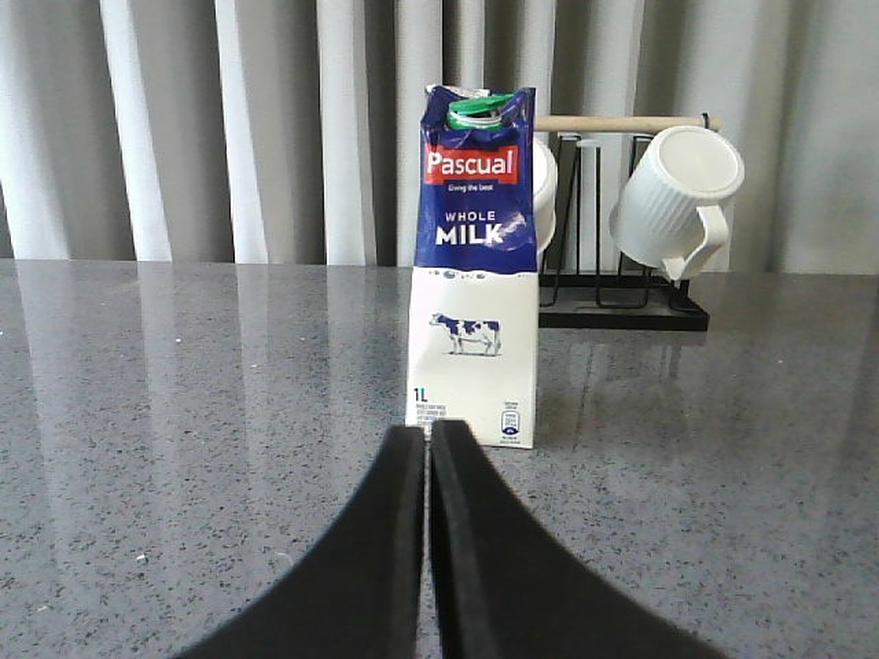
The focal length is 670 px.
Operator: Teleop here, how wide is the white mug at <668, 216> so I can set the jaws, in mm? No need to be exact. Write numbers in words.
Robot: Eighty-one millimetres.
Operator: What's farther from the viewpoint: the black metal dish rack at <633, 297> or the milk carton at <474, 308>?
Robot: The black metal dish rack.
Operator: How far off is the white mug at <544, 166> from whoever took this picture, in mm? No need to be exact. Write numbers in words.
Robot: Five hundred twenty millimetres.
